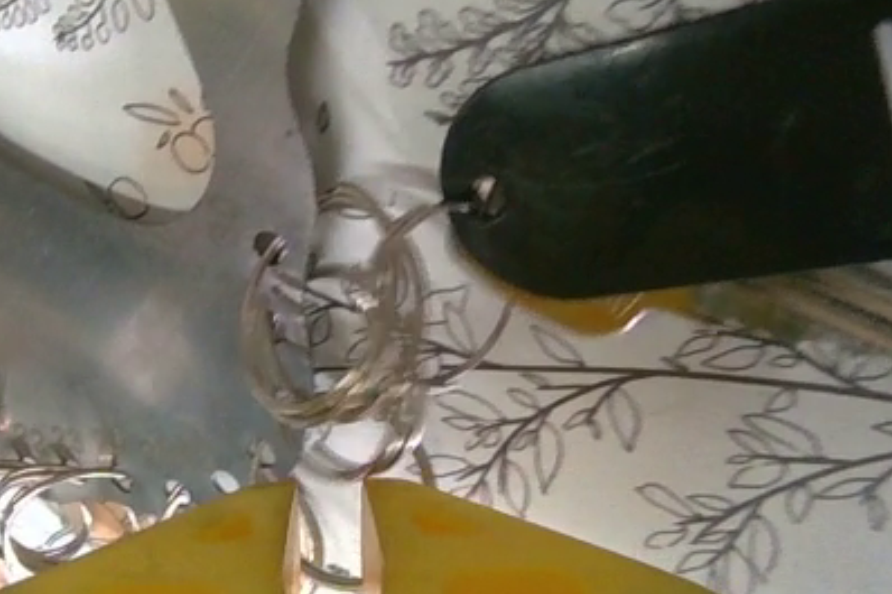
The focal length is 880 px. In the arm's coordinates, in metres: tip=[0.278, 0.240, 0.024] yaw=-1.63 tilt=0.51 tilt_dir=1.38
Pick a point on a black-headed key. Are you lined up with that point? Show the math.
Black-headed key: at (763, 155)
Where the gripper would land: (382, 455)
Error right in the image ≈ 0.034 m
Error up in the image ≈ 0.044 m
Image right, in the arm's axes = (cos(yaw), sin(yaw)) = (cos(-1.63), sin(-1.63)) = (-0.059, -0.998)
Image up, in the arm's axes = (-sin(yaw), cos(yaw)) = (0.998, -0.059)
Move = error right × image right + error up × image up = 0.034 × (-0.059, -0.998) + 0.044 × (0.998, -0.059) = (0.042, -0.037) m
Goal = tip + move = (0.278, 0.240) + (0.042, -0.037) = (0.320, 0.203) m
Distance to move = √(0.042² + (-0.037)²) = 0.056 m
Lined up (within 0.02 m)? 0.056 ≥ 0.02, so no
